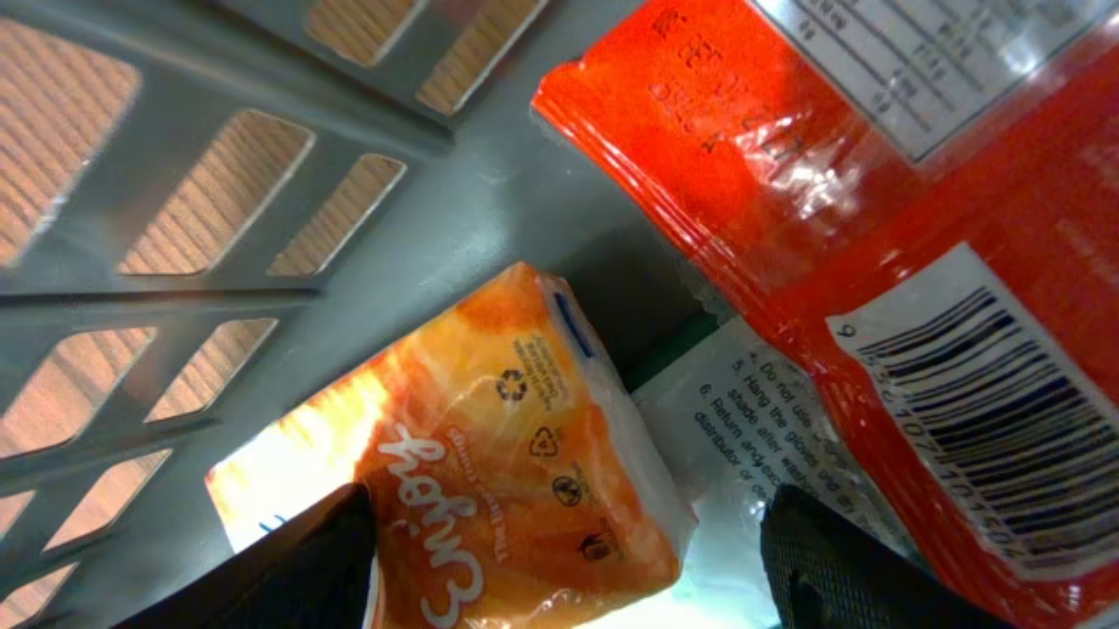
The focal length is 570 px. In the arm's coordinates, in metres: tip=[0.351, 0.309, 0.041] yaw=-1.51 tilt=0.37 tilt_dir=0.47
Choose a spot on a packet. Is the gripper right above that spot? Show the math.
Packet: at (861, 147)
Spot straight below the gripper: (557, 516)
Gap right in the picture ~ 0.040 m
Gap up in the picture ~ 0.058 m
Picture right, in the arm's axes = (cos(yaw), sin(yaw)) = (cos(-1.51), sin(-1.51)) = (0.061, -0.998)
Picture up, in the arm's axes = (-sin(yaw), cos(yaw)) = (0.998, 0.061)
Move = gap right * picture right + gap up * picture up = 0.040 * (0.061, -0.998) + 0.058 * (0.998, 0.061) = (0.060, -0.036) m
Target = tip + move = (0.351, 0.309) + (0.060, -0.036) = (0.411, 0.273) m
Length of the move = sqrt(0.060**2 + (-0.036)**2) = 0.070 m
Lined up (within 0.02 m)? 0.070 >= 0.02, so no
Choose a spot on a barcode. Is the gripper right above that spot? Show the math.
Barcode: at (1004, 416)
Spot straight below the gripper: (557, 516)
Gap right in the picture ~ 0.058 m
Gap up in the picture ~ 0.025 m
Picture right, in the arm's axes = (cos(yaw), sin(yaw)) = (cos(-1.51), sin(-1.51)) = (0.061, -0.998)
Picture up, in the arm's axes = (-sin(yaw), cos(yaw)) = (0.998, 0.061)
Move = gap right * picture right + gap up * picture up = 0.058 * (0.061, -0.998) + 0.025 * (0.998, 0.061) = (0.028, -0.056) m
Target = tip + move = (0.351, 0.309) + (0.028, -0.056) = (0.379, 0.253) m
Length of the move = sqrt(0.028**2 + (-0.056)**2) = 0.063 m
Lined up (within 0.02 m)? 0.063 >= 0.02, so no
